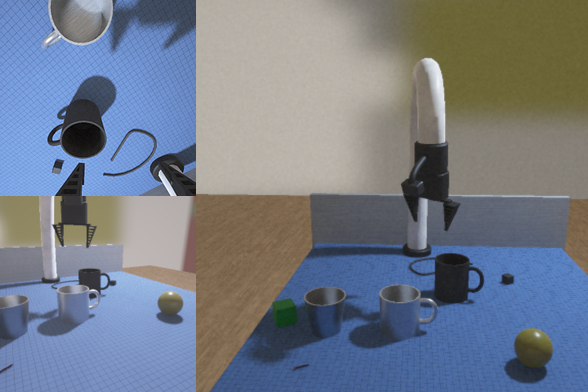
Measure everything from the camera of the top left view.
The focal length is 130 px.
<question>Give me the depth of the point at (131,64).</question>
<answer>287 mm</answer>
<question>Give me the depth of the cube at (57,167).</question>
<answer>343 mm</answer>
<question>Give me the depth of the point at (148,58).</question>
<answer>288 mm</answer>
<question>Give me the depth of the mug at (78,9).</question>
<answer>234 mm</answer>
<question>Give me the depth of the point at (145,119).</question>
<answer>344 mm</answer>
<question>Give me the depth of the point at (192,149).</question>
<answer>400 mm</answer>
